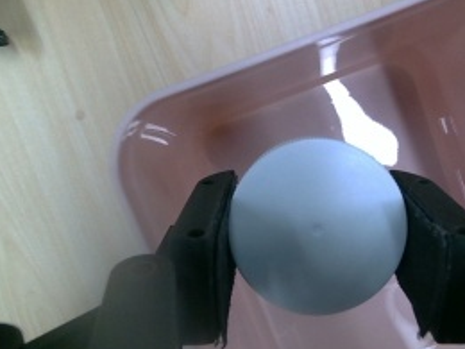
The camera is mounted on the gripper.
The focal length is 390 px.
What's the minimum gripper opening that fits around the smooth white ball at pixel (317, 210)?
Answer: Close to 4 centimetres.
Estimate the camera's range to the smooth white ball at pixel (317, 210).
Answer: Close to 9 centimetres.
